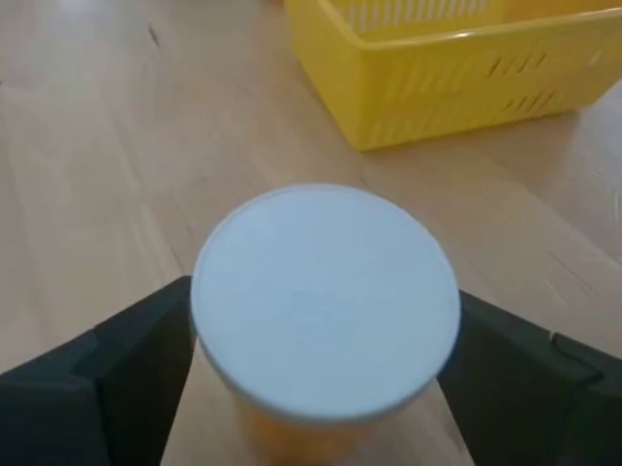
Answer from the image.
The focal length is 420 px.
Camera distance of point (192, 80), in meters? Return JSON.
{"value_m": 0.217}
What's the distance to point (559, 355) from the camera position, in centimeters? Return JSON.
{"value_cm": 6.9}
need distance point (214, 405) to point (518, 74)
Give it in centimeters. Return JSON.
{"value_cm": 16.5}
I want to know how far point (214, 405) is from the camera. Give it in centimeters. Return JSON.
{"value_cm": 12.1}
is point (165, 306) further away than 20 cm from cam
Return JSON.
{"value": false}
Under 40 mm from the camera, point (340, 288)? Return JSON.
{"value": false}
